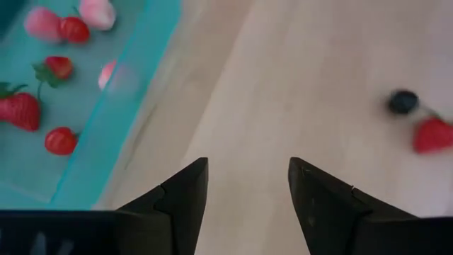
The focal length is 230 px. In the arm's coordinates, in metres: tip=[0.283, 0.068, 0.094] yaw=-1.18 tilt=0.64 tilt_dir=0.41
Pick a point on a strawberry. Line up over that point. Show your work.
Strawberry: pixel (19, 105)
Where the gripper would land: (241, 184)
Gap right in the image ≈ -0.207 m
Gap up in the image ≈ 0.070 m
Image right, in the arm's axes = (cos(yaw), sin(yaw)) = (cos(-1.18), sin(-1.18)) = (0.381, -0.925)
Image up, in the arm's axes = (-sin(yaw), cos(yaw)) = (0.925, 0.381)
Move = gap right × image right + gap up × image up = -0.207 × (0.381, -0.925) + 0.070 × (0.925, 0.381) = (-0.014, 0.218) m
New position = tip + move = (0.283, 0.068) + (-0.014, 0.218) = (0.269, 0.286) m
Distance to move = √((-0.014)² + 0.218²) = 0.218 m
Lined up before the move (within 0.02 m)? 0.218 ≥ 0.02, so no
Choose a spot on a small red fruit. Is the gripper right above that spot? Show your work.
Small red fruit: pixel (60, 144)
Where the gripper would land: (241, 184)
Gap right in the image ≈ -0.164 m
Gap up in the image ≈ 0.034 m
Image right, in the arm's axes = (cos(yaw), sin(yaw)) = (cos(-1.18), sin(-1.18)) = (0.381, -0.925)
Image up, in the arm's axes = (-sin(yaw), cos(yaw)) = (0.925, 0.381)
Move = gap right × image right + gap up × image up = -0.164 × (0.381, -0.925) + 0.034 × (0.925, 0.381) = (-0.031, 0.165) m
New position = tip + move = (0.283, 0.068) + (-0.031, 0.165) = (0.252, 0.233) m
Distance to move = √((-0.031)² + 0.165²) = 0.168 m
Lined up (within 0.02 m)? 0.168 ≥ 0.02, so no
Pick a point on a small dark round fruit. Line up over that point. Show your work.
Small dark round fruit: pixel (403, 101)
Where the gripper would land: (241, 184)
Gap right in the image ≈ 0.150 m
Gap up in the image ≈ 0.073 m
Image right, in the arm's axes = (cos(yaw), sin(yaw)) = (cos(-1.18), sin(-1.18)) = (0.381, -0.925)
Image up, in the arm's axes = (-sin(yaw), cos(yaw)) = (0.925, 0.381)
Move = gap right × image right + gap up × image up = 0.150 × (0.381, -0.925) + 0.073 × (0.925, 0.381) = (0.125, -0.111) m
New position = tip + move = (0.283, 0.068) + (0.125, -0.111) = (0.408, -0.043) m
Distance to move = √(0.125² + (-0.111)²) = 0.167 m
Lined up before the move (within 0.02 m)? 0.167 ≥ 0.02, so no
